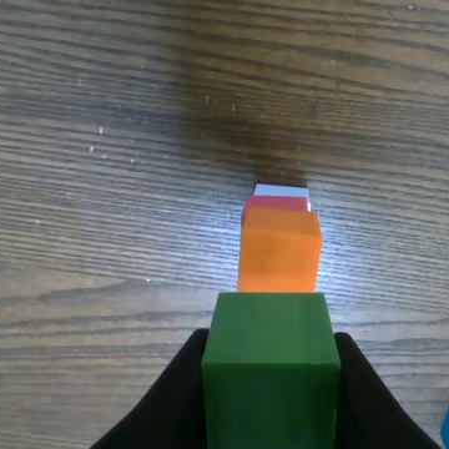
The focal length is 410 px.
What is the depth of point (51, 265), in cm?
22.5
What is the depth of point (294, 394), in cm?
7.2
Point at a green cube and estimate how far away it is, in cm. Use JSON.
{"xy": [271, 356], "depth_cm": 7.8}
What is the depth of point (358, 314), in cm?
22.6
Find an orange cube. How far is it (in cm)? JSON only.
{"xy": [280, 250], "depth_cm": 12.8}
